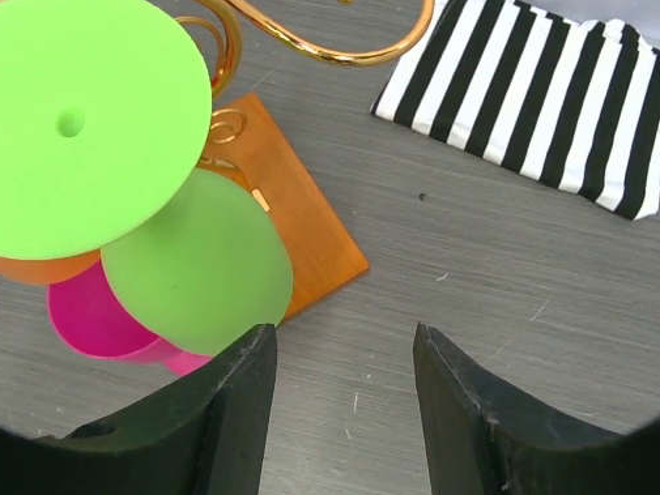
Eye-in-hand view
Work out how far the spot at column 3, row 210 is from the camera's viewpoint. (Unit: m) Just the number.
0.12

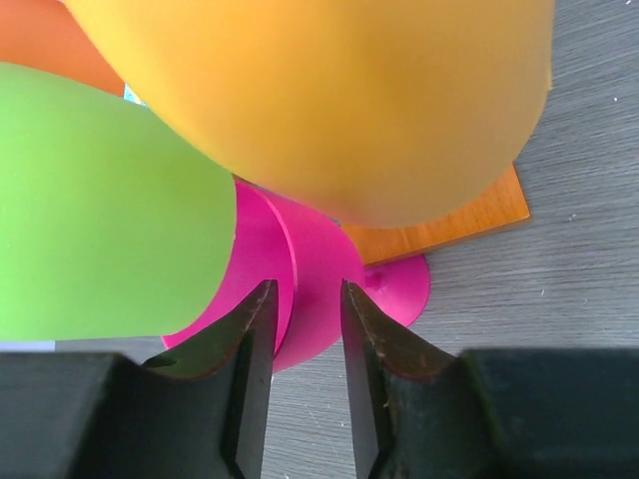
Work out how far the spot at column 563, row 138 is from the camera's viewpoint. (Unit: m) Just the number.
0.24

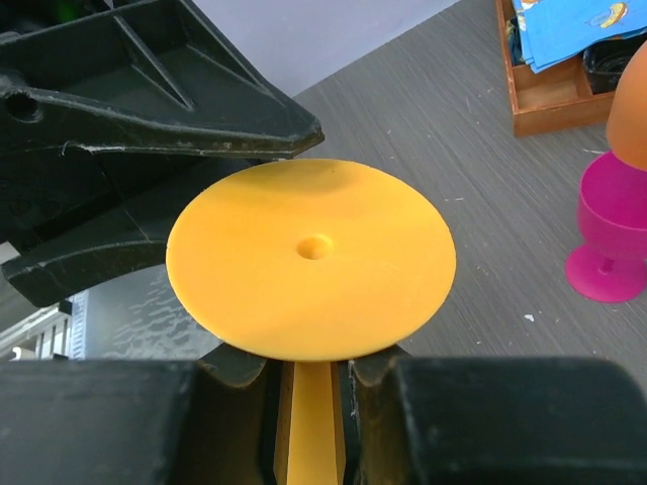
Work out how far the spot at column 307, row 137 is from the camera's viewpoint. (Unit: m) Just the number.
0.11

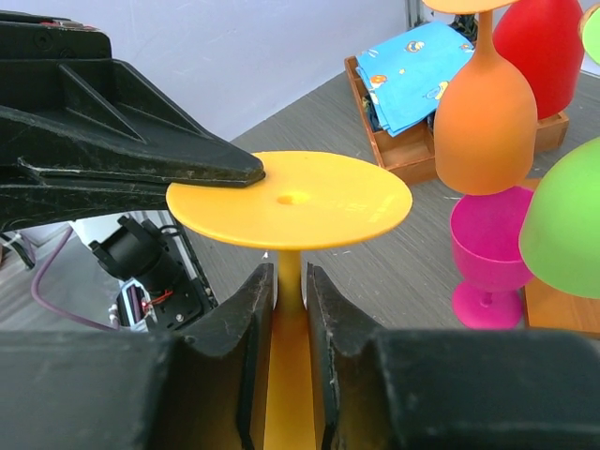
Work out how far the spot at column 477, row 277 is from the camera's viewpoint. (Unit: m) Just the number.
0.33

